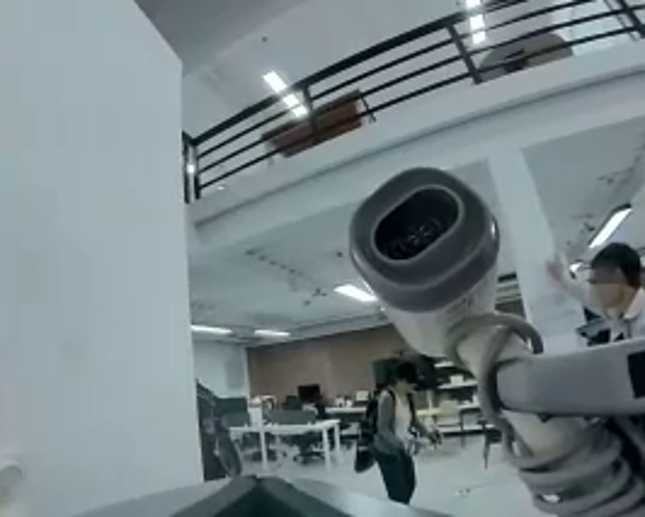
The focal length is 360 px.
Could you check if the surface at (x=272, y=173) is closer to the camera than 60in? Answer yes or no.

no

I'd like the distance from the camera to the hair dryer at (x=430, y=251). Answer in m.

about 0.161m

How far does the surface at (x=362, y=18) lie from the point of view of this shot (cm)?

about 439.2cm

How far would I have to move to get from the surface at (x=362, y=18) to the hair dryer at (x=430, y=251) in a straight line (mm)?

about 5251mm

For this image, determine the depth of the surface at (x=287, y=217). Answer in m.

about 2.841m

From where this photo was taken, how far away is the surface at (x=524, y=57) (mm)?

about 2624mm

